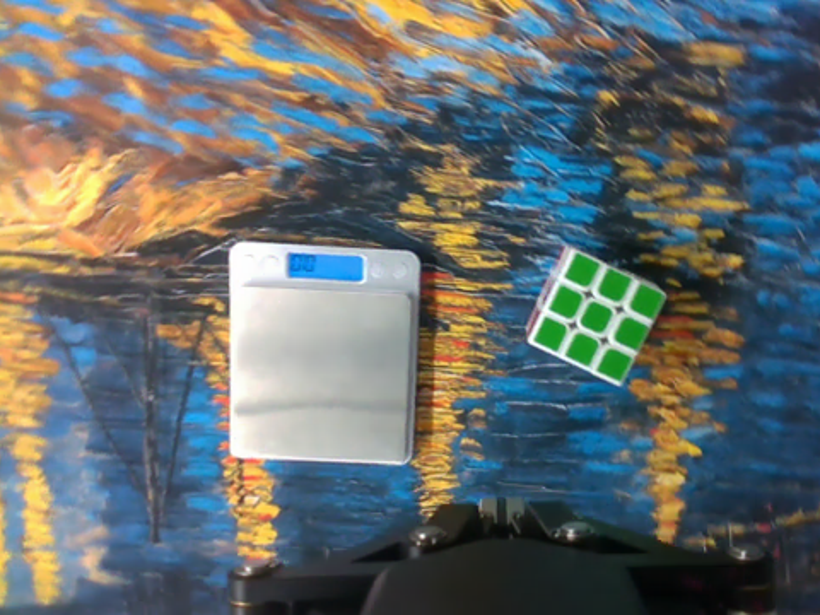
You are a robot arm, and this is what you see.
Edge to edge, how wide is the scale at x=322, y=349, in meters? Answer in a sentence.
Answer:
The scale at x=322, y=349 measures 0.106 m across.
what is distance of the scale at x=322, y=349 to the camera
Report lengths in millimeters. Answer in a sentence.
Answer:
The camera is separated from the scale at x=322, y=349 by 440 mm.
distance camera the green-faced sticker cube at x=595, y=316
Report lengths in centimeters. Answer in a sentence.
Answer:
The distance between the lens and the green-faced sticker cube at x=595, y=316 is 40.0 cm.
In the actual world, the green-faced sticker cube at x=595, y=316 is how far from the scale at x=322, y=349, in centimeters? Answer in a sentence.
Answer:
The distance from the green-faced sticker cube at x=595, y=316 to the scale at x=322, y=349 is 15.8 cm.
